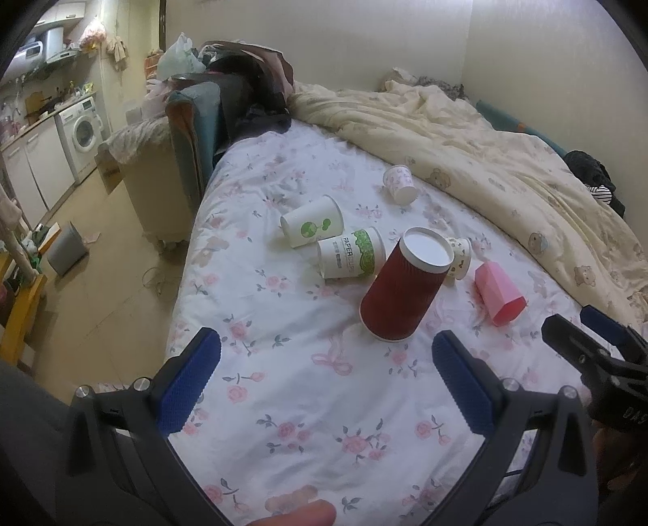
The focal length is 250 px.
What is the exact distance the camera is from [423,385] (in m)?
0.26

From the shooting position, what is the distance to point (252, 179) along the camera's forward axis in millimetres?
497

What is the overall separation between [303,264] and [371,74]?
5.141ft

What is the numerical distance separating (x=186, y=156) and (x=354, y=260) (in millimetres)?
433

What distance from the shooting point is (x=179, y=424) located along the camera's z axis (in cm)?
6.2

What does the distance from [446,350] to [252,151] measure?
2.104 ft

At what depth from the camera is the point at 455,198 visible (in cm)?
55.2

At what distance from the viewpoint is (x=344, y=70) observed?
126.0cm

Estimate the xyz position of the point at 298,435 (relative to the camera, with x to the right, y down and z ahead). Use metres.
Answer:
(-0.027, 0.175, 0.202)

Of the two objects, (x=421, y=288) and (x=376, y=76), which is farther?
(x=376, y=76)

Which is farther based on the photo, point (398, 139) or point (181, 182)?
point (398, 139)

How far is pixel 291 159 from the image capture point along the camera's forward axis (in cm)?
58.8

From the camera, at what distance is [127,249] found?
3.163 ft

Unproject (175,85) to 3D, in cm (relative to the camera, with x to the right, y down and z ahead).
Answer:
(-49.2, -56.9, 55.5)

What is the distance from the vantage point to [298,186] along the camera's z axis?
519mm

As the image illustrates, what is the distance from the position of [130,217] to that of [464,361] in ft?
5.26

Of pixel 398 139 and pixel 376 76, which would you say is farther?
pixel 376 76

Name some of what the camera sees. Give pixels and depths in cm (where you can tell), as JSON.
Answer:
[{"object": "grey bin", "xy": [67, 249]}, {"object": "pink faceted cup", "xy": [499, 298], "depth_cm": 30.1}, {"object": "leopard-print cup", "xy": [460, 256], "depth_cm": 34.1}, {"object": "flowered bed sheet", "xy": [284, 389], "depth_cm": 23.3}, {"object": "small patterned cup", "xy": [400, 184], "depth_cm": 49.6}, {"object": "washing machine", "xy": [83, 134]}]
